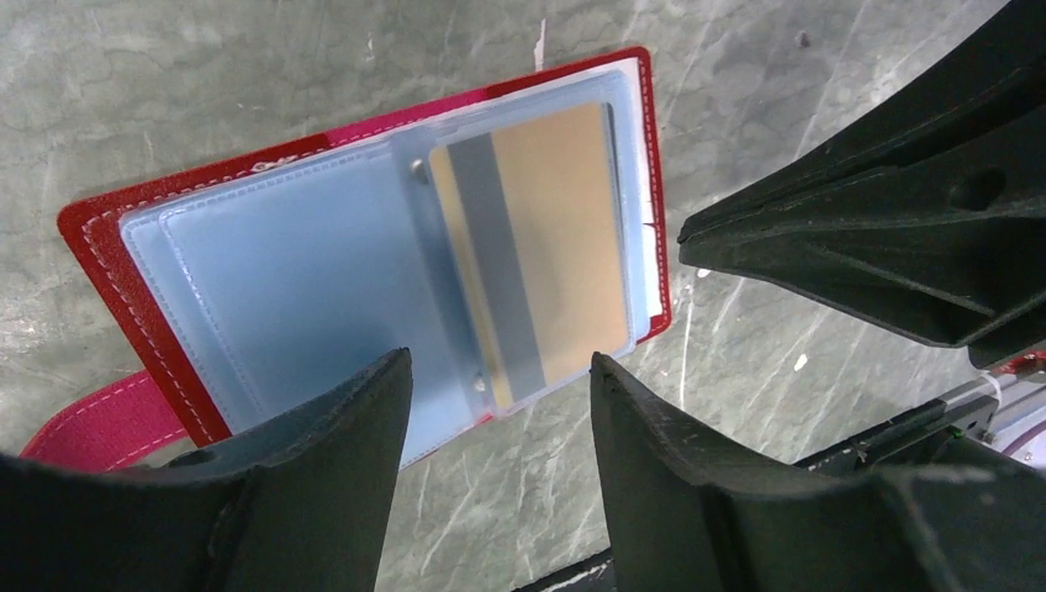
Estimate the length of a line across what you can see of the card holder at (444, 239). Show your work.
Physical size ≈ 14.4 cm
Opposite edges: (188, 359), (656, 216)
Apparent size = √((656 - 188)² + (359 - 216)²) = 489 px
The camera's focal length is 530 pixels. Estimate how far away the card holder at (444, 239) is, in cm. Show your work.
Distance from the camera = focal length · physical size / apparent size = 530 · 14.4 / 489 = 15.6 cm
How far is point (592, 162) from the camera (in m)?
0.161
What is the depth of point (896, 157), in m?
0.123
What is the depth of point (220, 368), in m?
0.128
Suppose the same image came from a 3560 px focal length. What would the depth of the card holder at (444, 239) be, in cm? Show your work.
Distance from the camera = focal length · physical size / apparent size = 3560 · 14.4 / 489 = 104.8 cm
